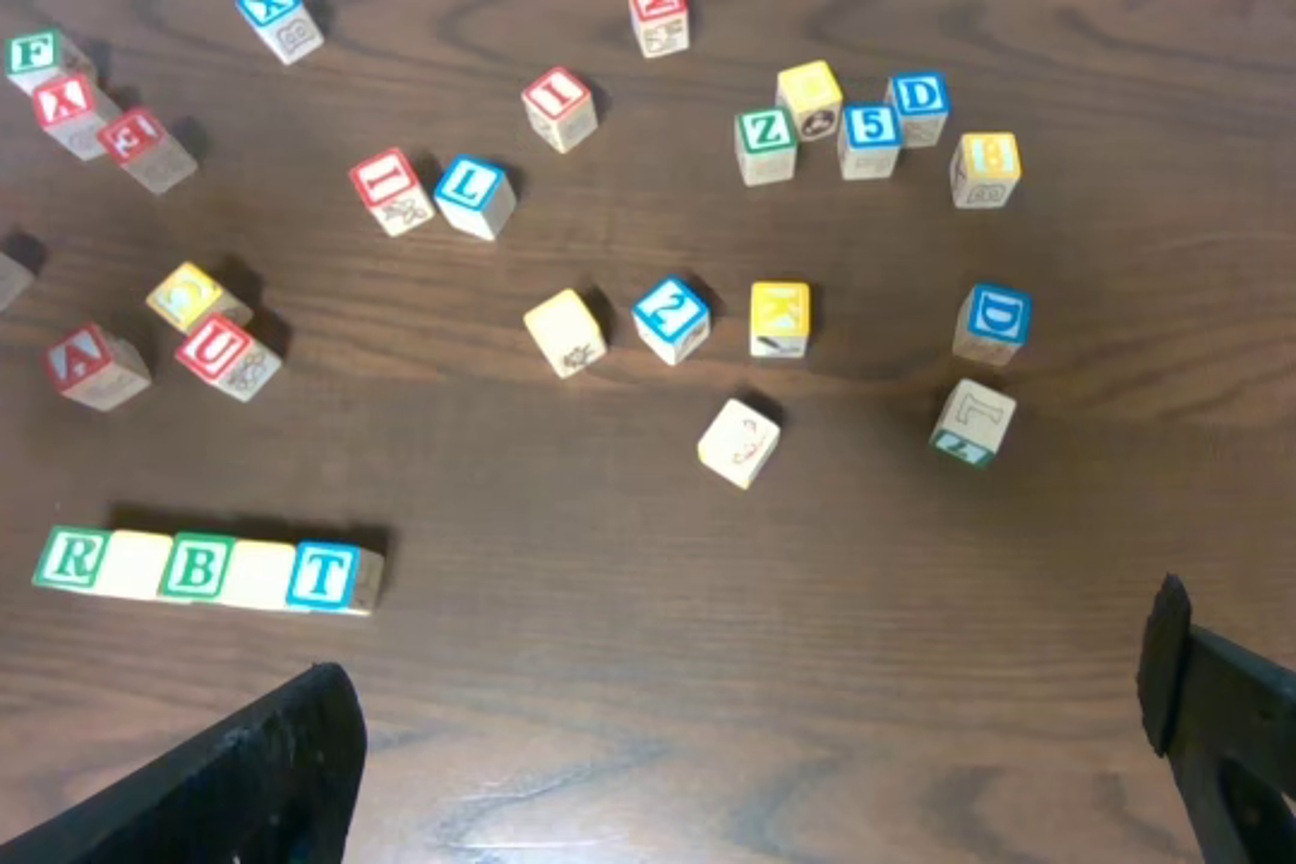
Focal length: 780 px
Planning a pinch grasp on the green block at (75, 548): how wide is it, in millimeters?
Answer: 28
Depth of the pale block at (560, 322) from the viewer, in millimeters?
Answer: 405
